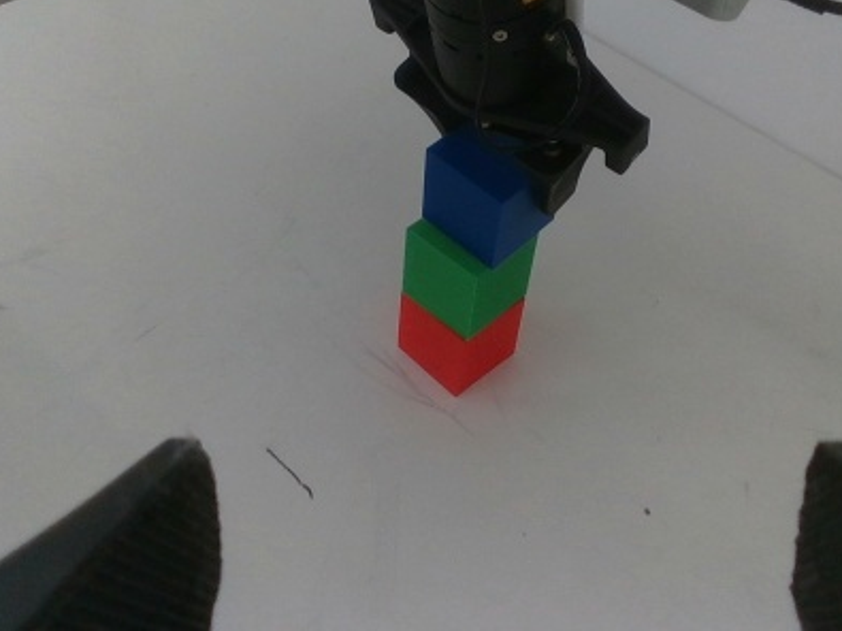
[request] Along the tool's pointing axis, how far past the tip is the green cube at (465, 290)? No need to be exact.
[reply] 35 centimeters
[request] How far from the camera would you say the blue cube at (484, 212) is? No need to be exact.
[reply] 45 centimeters
